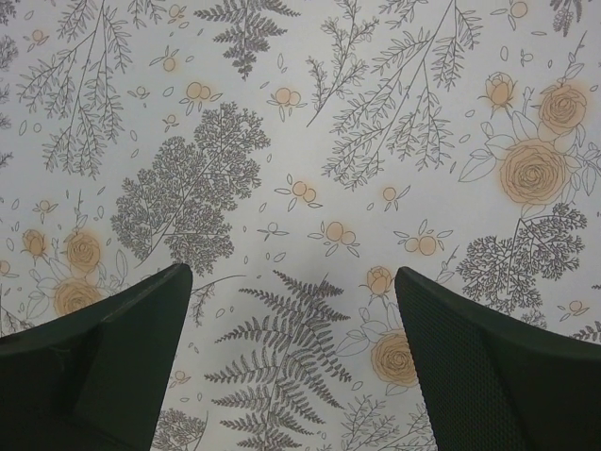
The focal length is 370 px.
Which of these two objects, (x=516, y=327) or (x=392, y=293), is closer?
(x=516, y=327)

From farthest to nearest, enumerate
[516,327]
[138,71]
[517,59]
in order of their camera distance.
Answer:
[138,71]
[517,59]
[516,327]

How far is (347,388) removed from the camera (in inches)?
10.18

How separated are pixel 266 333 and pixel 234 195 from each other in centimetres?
9.9

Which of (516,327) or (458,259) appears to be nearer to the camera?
(516,327)

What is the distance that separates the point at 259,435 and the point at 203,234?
0.154 m

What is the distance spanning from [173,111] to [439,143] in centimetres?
17.6

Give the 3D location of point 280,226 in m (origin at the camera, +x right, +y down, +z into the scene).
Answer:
(-0.013, 0.001, 0.250)

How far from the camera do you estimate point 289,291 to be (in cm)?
25.4

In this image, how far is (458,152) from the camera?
234 mm

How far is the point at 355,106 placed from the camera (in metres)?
0.237

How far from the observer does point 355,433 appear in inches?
10.31

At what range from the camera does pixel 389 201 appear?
0.793 ft

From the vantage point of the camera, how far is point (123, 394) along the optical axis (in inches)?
3.63

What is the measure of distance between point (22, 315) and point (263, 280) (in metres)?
0.191

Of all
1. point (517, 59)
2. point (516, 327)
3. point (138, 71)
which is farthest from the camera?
point (138, 71)

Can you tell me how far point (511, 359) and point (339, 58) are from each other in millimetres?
211

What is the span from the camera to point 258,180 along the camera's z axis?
248mm

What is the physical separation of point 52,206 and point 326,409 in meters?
0.246

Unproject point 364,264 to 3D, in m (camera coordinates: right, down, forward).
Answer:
(0.043, 0.026, 0.248)

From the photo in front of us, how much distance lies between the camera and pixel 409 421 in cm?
25.7

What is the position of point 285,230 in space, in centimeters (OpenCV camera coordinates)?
(-1.0, 0.4, 25.0)

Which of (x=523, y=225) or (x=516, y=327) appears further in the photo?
(x=523, y=225)
